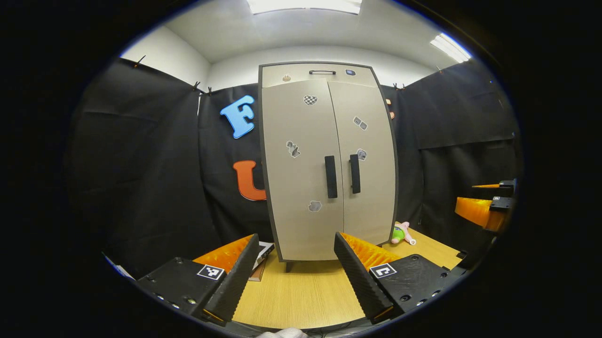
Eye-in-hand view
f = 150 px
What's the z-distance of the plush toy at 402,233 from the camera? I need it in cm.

62.8 centimetres.

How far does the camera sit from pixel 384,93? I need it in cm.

100.0 centimetres.

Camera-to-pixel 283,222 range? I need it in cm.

49.7 centimetres.

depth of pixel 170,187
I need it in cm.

62.4 centimetres.

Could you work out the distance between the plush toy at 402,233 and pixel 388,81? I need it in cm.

149.7 centimetres.

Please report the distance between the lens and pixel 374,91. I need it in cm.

46.1 centimetres.

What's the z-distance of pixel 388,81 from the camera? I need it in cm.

103.9 centimetres.

